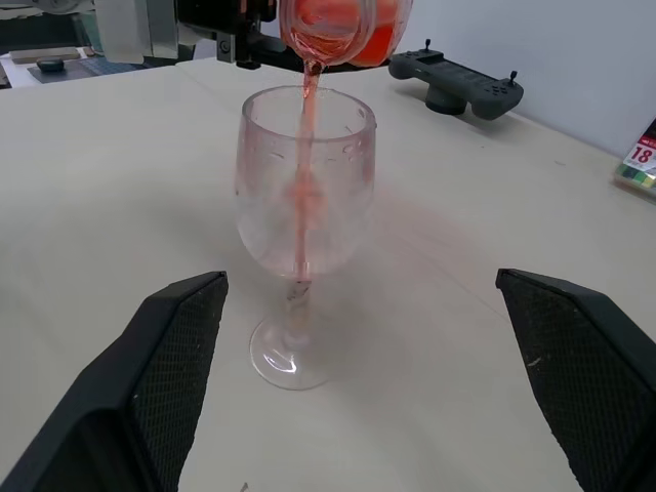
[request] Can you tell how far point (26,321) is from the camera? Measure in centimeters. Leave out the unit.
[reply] 28.0
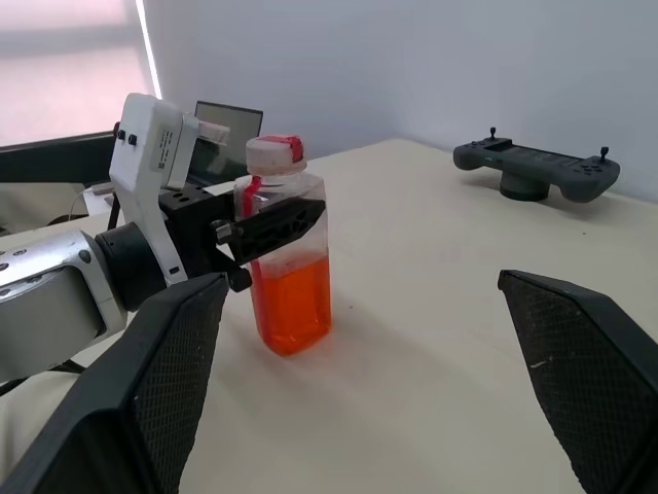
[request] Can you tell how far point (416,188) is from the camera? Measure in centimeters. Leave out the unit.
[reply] 61.7
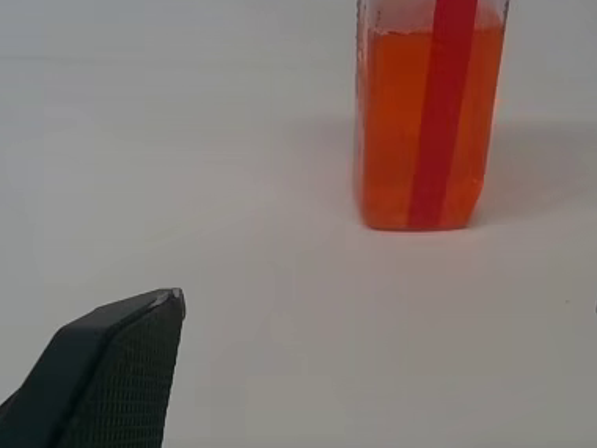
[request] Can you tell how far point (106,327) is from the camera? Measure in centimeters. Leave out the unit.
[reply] 7.8
